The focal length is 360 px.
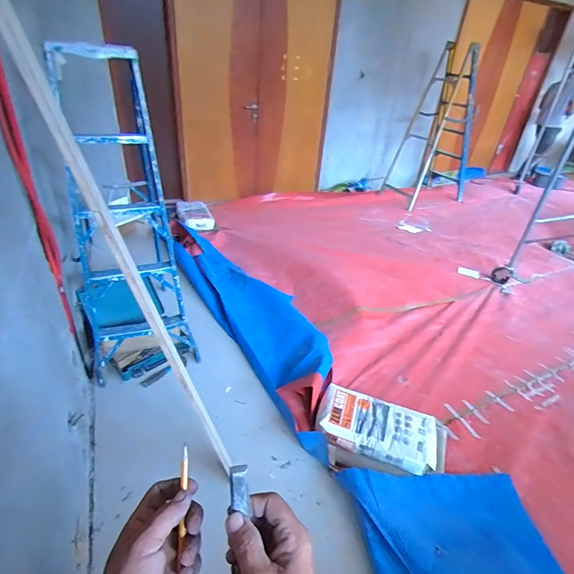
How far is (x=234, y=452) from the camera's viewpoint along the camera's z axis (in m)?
1.65

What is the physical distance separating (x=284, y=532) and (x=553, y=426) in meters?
2.05

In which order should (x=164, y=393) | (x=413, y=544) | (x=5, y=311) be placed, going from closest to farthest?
(x=5, y=311) → (x=413, y=544) → (x=164, y=393)

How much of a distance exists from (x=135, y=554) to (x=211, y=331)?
1887 mm

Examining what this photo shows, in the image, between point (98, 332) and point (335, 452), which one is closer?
point (335, 452)

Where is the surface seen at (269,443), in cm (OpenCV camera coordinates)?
(-8.1, 71.4, 164.6)

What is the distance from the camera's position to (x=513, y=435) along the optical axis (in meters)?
1.75

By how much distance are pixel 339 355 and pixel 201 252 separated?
1368 millimetres

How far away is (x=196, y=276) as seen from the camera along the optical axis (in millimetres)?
2646

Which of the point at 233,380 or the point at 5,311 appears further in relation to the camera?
the point at 233,380

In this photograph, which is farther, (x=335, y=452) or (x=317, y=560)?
(x=335, y=452)

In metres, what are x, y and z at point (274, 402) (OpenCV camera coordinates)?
(-0.060, 0.569, 1.770)

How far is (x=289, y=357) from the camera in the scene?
6.422 ft

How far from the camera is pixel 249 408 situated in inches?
70.37

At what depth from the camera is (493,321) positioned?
8.355ft

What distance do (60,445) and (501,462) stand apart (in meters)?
1.81

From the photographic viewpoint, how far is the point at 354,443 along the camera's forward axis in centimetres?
158.2

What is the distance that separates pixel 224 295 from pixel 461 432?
161.2 centimetres

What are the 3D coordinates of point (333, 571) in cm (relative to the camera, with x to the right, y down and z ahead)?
(16.7, 102.5, 129.6)

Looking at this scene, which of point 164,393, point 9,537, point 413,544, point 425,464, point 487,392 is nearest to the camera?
point 9,537

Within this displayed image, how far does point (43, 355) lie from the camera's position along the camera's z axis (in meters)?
1.21

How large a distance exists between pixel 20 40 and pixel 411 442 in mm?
1756

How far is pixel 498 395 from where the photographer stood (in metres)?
1.97
